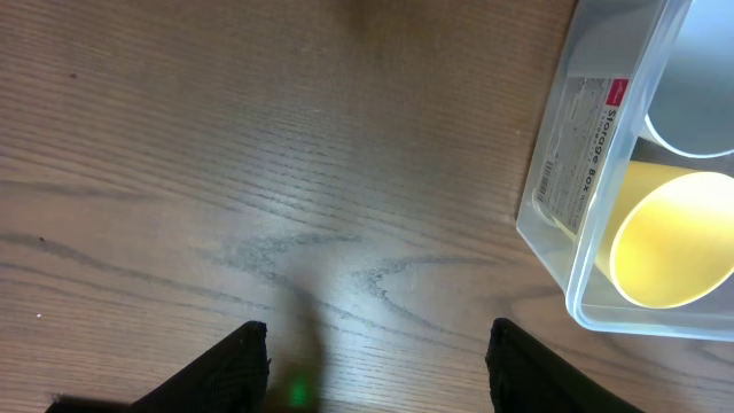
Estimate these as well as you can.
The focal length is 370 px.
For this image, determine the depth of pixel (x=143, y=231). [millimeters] 266mm.
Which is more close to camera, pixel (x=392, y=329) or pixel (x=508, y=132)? Pixel (x=508, y=132).
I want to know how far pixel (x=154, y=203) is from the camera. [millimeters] 259mm.
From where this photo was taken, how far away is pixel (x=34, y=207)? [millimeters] 256mm.
